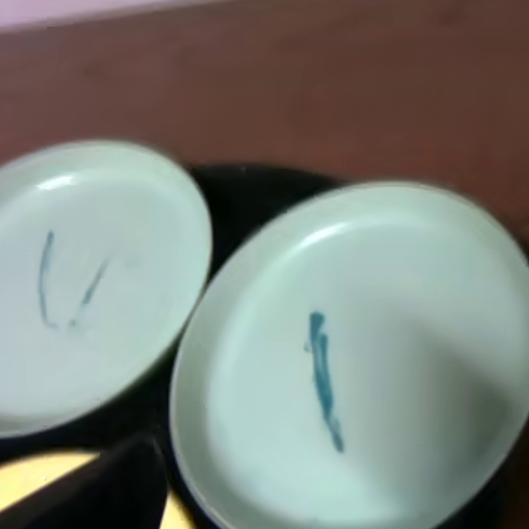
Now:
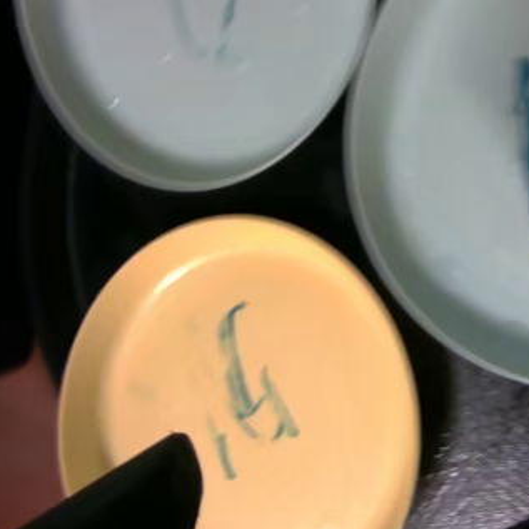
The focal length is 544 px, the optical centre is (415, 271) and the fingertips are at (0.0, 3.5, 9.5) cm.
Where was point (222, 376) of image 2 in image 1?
out of view
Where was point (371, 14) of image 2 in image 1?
[203, 287]
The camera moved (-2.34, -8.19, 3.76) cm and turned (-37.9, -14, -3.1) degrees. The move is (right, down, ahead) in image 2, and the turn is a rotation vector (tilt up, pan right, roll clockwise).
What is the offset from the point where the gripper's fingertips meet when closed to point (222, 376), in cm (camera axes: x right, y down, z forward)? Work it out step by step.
In image 1: out of view, so can't triangulate
Depth ≈ 25.8 cm
Right of the camera = (x − centre x) × depth ÷ focal length = (222 − 415) × 25.8 ÷ 544 = -9.2 cm
Down from the camera = (y − centre y) × depth ÷ focal length = (376 − 271) × 25.8 ÷ 544 = 5.0 cm
From the fingertips = (right, down, depth) − fingertips = (-9.2, 5.0, 25.8) − (0.0, 3.5, 9.5) = (-9.2, 1.5, 16.3) cm
Would closing now pinch that exact spot? no
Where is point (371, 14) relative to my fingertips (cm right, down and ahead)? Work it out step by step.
In image 1: (203, 287)
Lens distortion: small
Without the rotation = (203, 287) rotated by (37.9, 14, 3.1) degrees = (329, -126)
Shift in y = -126 − 14 = -140 px
Pixels from centre = -126 − 271 = -397 px
Depth = (focal length × move down − pixels from centre × move ahead) ÷ shift = (544 × (-8.19) − (-397) × 3.76) ÷ (-140) = (-4455.36 − (-1492.72)) ÷ (-140) = -2962.64 ÷ (-140) = 21.2 cm
Right of the camera = (x − centre x) × depth ÷ focal length = (371 − 415) × 21.2 ÷ 544 = -1.7 cm
Down from the camera = (y − centre y) × depth ÷ focal length = (14 − 271) × 21.2 ÷ 544 = -10.0 cm
From the fingertips = (right, down, depth) − fingertips = (-1.7, -10.0, 21.2) − (0.0, 3.5, 9.5) = (-1.7, -13.5, 11.7) cm
Would closing now pinch that exact spot? no
